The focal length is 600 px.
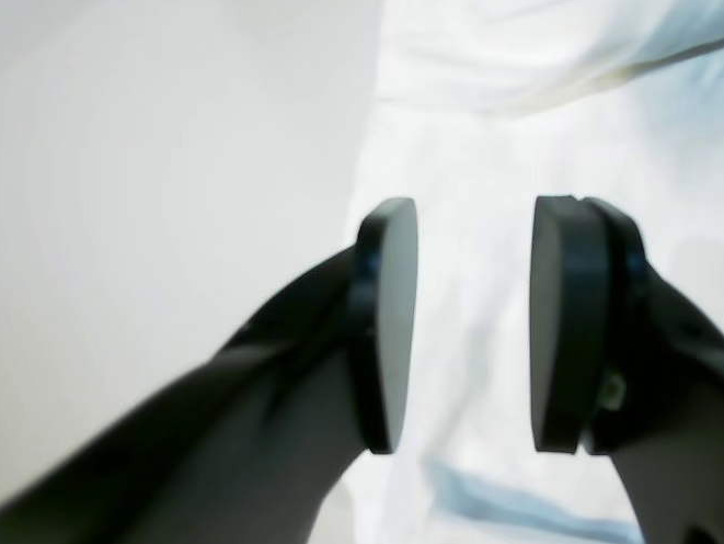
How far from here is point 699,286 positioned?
0.182m

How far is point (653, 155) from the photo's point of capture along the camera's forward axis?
7.36 inches

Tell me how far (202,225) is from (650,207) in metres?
0.214

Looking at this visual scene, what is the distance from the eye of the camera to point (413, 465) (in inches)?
9.73

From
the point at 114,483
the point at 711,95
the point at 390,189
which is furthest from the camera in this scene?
the point at 390,189

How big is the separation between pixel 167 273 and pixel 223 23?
0.126 meters

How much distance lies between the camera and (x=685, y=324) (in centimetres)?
7.8

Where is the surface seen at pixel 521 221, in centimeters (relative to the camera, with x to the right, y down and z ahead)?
(5.9, -1.9, 21.5)

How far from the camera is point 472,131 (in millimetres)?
221

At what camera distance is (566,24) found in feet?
0.656

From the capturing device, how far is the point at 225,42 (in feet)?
0.984

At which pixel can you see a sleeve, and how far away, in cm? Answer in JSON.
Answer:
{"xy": [487, 20], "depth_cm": 21.3}

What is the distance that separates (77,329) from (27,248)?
6.2cm

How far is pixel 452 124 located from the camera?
0.225 metres

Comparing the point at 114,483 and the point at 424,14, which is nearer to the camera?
the point at 114,483

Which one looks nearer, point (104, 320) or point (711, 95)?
point (711, 95)

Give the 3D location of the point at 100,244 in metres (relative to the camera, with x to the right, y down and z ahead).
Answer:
(-0.137, -0.015, 0.362)
